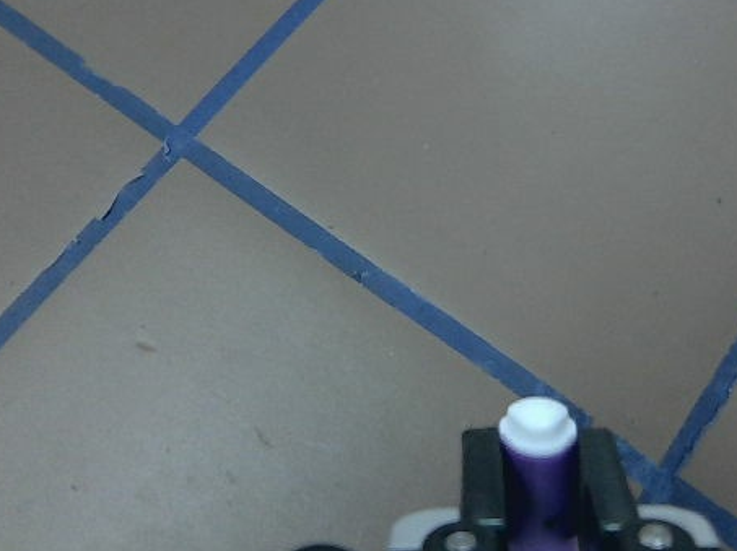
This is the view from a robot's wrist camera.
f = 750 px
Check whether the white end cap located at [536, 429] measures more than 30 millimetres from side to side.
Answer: no
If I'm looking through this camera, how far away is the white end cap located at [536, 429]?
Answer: approximately 141 millimetres
